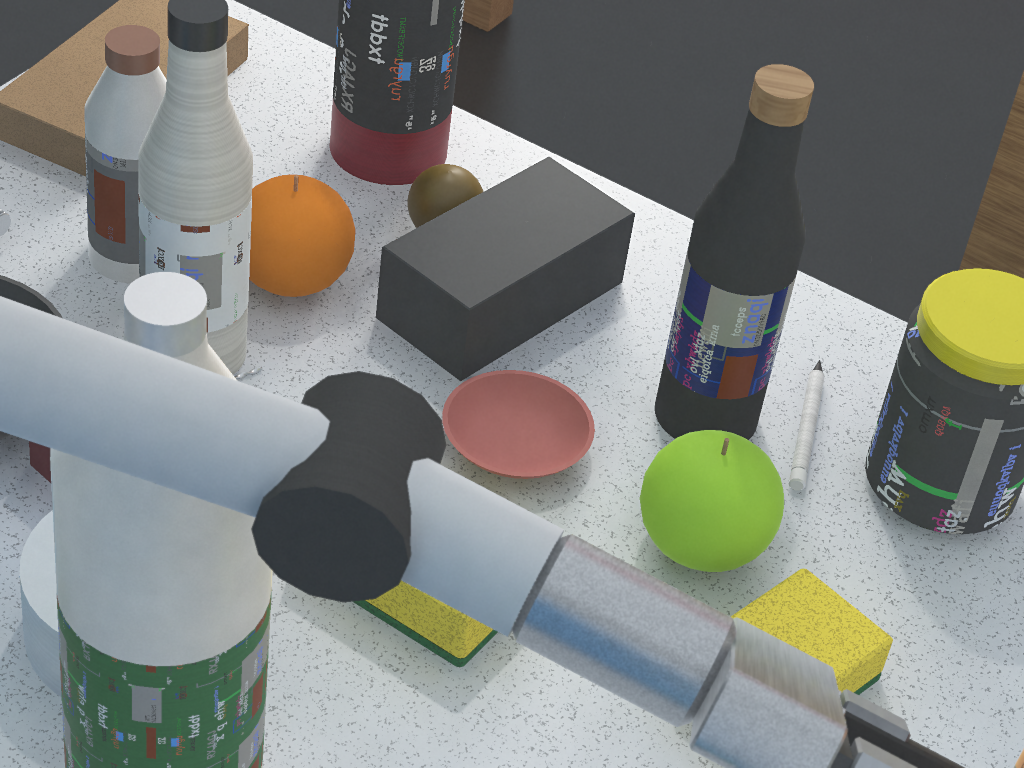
Along the viewing direction, how far away is the bottle near (118,147)? (Unit: meters)
Answer:
It's 1.20 m away.
Say whether the jar near (955,407) is located less than 2 m from the camera that shot this. Write 1 for yes and 0 for no.
Answer:
1
Find the real distance, not the image one, between the spot at (70,647) and the bottle near (118,147). (Unit: meters)
Answer:
0.40 m or so.
For this photo, is the spot at (320,3) or the box near (503,266) closer to the camera?
Answer:
The box near (503,266), by the look of it.
Checking: how far is the spot at (67,432) from my camera right now? (Unit: meters)
Answer:
The camera is 0.68 m from the spot at (67,432).
